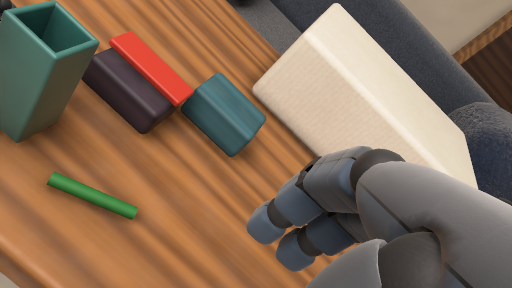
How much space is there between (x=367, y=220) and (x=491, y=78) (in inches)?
97.07

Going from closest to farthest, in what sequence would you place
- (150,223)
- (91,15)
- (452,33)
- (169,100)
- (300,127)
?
1. (150,223)
2. (169,100)
3. (91,15)
4. (300,127)
5. (452,33)

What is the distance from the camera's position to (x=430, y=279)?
0.206 feet

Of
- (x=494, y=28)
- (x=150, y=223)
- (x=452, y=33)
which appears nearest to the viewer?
(x=150, y=223)

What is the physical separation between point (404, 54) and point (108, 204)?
5.588 feet

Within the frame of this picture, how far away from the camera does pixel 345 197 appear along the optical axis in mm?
124

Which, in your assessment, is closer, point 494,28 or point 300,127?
point 300,127

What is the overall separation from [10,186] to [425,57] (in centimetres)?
180.3

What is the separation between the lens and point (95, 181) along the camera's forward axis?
0.46 metres

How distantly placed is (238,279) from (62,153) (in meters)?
0.27

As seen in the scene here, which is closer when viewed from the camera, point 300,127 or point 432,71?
point 300,127

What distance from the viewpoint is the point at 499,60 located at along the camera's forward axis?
2.10 metres

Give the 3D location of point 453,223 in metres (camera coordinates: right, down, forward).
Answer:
(0.035, 0.014, 0.067)

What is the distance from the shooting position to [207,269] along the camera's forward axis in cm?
48.5

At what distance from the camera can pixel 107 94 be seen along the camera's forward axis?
1.717ft

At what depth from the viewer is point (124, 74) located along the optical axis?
20.45 inches

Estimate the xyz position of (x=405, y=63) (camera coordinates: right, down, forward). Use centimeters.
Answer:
(71.7, -38.6, 182.9)

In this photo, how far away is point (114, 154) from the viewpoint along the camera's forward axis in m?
0.50

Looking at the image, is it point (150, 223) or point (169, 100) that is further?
point (169, 100)

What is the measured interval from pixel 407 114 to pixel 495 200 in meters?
0.77

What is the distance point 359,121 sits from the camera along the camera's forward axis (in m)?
0.74

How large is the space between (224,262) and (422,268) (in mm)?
469

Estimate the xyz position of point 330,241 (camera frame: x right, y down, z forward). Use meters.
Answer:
(0.031, 0.041, 0.161)
